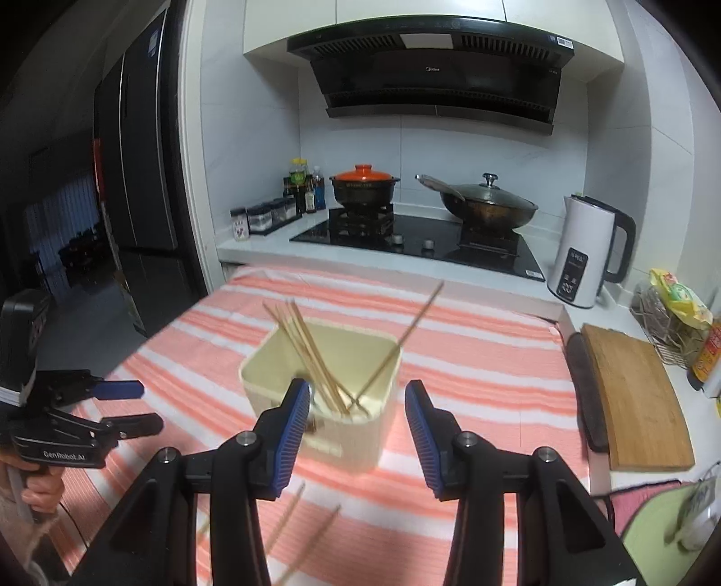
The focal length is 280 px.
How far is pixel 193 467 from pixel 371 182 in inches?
33.90

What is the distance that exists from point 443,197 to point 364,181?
0.248 metres

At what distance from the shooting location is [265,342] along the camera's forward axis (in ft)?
1.053

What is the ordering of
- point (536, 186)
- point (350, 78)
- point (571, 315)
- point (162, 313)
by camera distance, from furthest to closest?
point (162, 313) → point (536, 186) → point (350, 78) → point (571, 315)

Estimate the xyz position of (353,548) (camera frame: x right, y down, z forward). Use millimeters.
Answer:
(-2, 252, 215)

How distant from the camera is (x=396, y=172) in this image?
104.9 cm

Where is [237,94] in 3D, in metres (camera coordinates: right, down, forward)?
(-0.418, -0.766, 0.687)

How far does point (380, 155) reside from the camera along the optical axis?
1.033 m

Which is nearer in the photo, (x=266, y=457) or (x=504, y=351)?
(x=266, y=457)

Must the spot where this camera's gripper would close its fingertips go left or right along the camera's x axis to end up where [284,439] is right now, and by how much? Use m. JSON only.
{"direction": "left", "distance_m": 0.024}

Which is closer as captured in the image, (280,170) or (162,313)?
(280,170)

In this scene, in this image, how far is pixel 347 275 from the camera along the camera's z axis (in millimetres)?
689

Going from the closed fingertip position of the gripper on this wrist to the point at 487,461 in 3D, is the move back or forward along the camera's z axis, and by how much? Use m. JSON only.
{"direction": "back", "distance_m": 0.064}

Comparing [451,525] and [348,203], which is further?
[348,203]

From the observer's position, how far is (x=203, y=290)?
87.9 cm

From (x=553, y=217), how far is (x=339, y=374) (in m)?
1.064

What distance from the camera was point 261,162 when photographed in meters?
0.926

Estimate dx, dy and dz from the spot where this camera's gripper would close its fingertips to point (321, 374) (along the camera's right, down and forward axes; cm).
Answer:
(-4.6, 4.4, 21.6)

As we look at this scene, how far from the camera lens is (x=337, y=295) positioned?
64.3 cm

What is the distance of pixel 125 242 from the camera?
106.8 cm

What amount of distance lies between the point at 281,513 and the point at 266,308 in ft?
1.442

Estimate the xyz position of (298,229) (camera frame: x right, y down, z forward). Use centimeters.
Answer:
(-20.4, -29.0, 93.8)

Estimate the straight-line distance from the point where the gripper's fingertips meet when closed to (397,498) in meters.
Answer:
0.231

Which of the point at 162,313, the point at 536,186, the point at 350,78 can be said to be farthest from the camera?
the point at 162,313

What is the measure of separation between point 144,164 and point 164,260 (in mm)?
415

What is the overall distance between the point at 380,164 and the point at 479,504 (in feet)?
3.960

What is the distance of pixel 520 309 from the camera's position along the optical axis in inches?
21.84
